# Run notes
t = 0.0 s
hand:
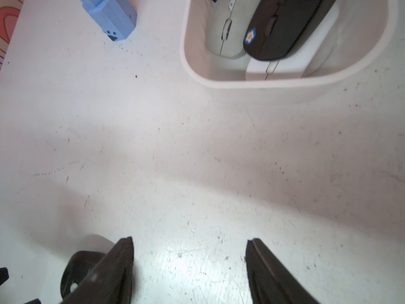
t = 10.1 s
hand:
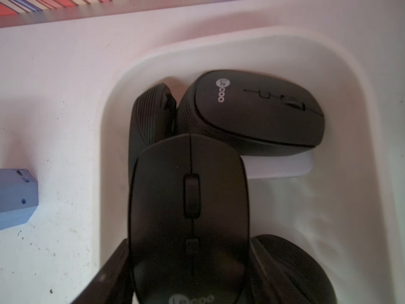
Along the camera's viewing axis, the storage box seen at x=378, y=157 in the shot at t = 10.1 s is 9.0 centimetres out.
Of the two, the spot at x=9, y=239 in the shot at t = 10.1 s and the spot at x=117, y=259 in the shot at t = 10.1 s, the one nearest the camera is the spot at x=117, y=259 in the shot at t = 10.1 s.
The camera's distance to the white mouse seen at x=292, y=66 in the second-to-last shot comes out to 17.7 centimetres.
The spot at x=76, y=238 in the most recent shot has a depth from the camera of 17.7 centimetres.
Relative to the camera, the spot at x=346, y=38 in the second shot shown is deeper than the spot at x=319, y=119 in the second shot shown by 5.6 centimetres.
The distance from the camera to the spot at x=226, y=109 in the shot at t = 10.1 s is 10.6 centimetres.
